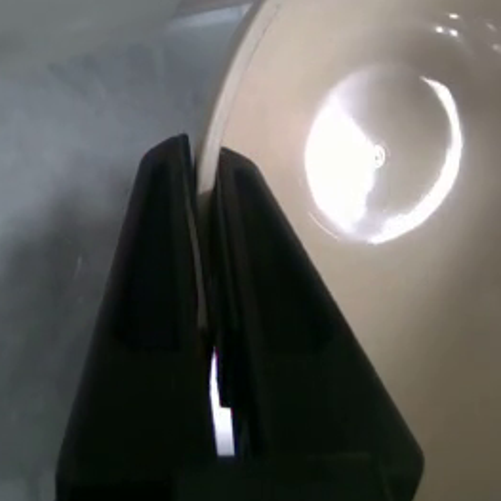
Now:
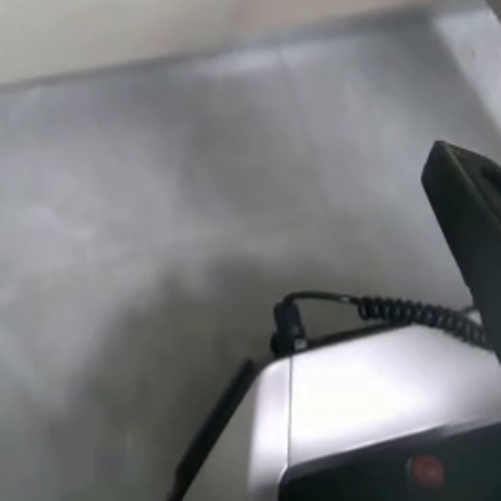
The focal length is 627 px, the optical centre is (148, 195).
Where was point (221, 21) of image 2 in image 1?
[164, 11]
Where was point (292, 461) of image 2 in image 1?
out of view
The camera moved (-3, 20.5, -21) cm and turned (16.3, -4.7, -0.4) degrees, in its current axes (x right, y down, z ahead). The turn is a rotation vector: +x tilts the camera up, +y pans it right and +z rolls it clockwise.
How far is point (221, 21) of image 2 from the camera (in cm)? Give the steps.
Match in image 1: (164, 11)
Lens distortion: small
With the camera's turn undone = (164, 11) rotated by (-16.3, 4.7, 0.4) degrees = (215, 194)
Shift in y = 194 − 21 = 173 px
Pixels from centre = 194 − 195 = -1 px
Depth = (focal length × move down − pixels from centre × move ahead) ÷ shift = (627 × 20.5 − (-1) × (-21)) ÷ 173 = (12853.5 − 21) ÷ 173 = 12832.5 ÷ 173 = 74.2 cm
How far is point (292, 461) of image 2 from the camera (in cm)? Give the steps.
Match in image 1: out of view, so can't triangulate
Depth by eye ≈ 52.2 cm
